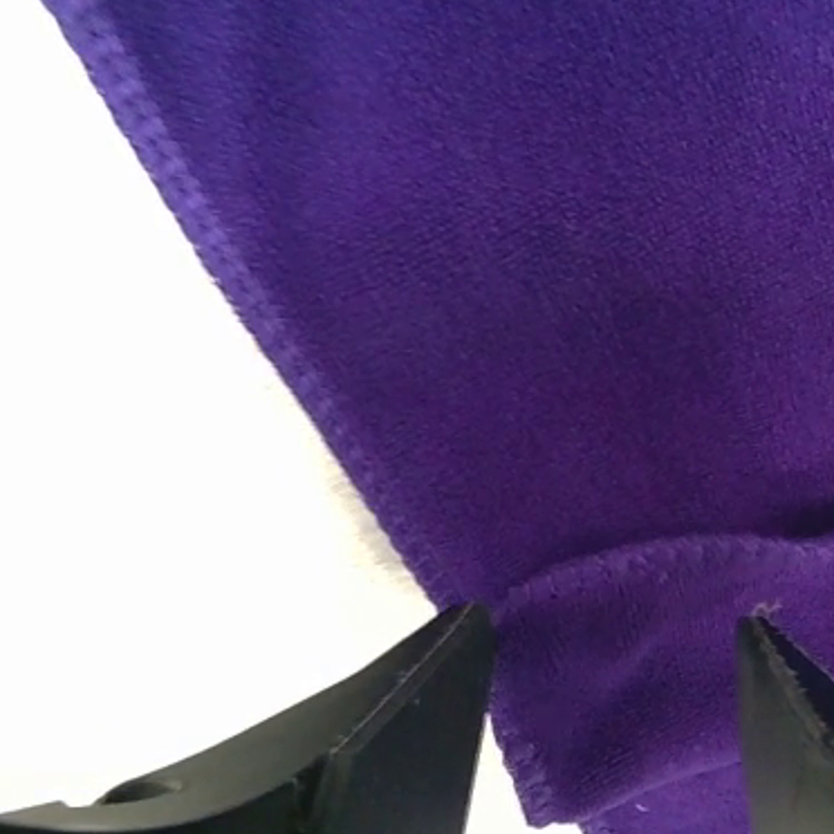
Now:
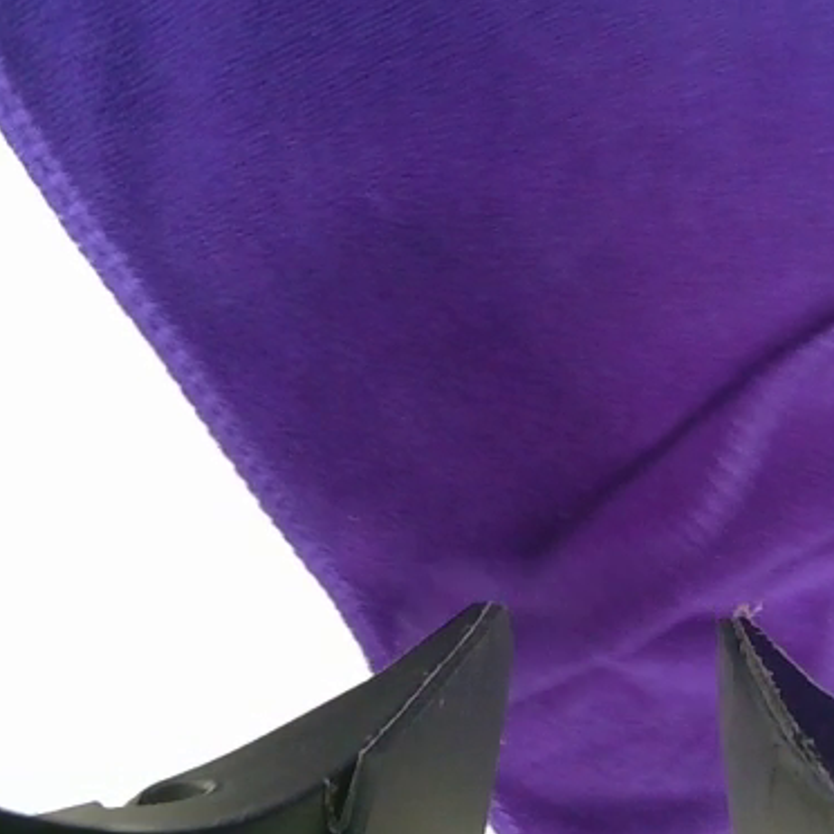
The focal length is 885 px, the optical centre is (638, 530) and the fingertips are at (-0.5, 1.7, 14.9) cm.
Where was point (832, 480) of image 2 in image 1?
out of view
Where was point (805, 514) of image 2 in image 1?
out of view
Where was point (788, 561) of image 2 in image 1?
out of view
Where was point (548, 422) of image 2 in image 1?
[743, 485]
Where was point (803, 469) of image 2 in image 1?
out of view
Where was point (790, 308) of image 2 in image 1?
out of view
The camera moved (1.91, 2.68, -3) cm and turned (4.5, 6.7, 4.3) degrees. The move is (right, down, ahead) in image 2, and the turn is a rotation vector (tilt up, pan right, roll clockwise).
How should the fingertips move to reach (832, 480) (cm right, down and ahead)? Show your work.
Match in image 1: out of view, so can't triangulate
Depth by eye ~ 21.3 cm
Right of the camera = (x - centre x) * depth / focal length = (832 - 638) * 21.3 / 885 = 4.7 cm
Down from the camera = (y - centre y) * depth / focal length = (480 - 530) * 21.3 / 885 = -1.2 cm
From the fingertips = (right, down, depth) - fingertips = (4.7, -1.2, 21.3) - (-0.5, 1.7, 14.9) = (5.2, -2.9, 6.4) cm
Would closing now pinch that exact spot? no
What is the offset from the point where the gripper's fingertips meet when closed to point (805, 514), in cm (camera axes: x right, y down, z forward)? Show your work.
Match in image 1: out of view, so can't triangulate
Depth by eye ~ 21.3 cm
Right of the camera = (x - centre x) * depth / focal length = (805 - 638) * 21.3 / 885 = 4.0 cm
Down from the camera = (y - centre y) * depth / focal length = (514 - 530) * 21.3 / 885 = -0.4 cm
From the fingertips = (right, down, depth) - fingertips = (4.0, -0.4, 21.3) - (-0.5, 1.7, 14.9) = (4.5, -2.1, 6.4) cm
Would closing now pinch that exact spot? no
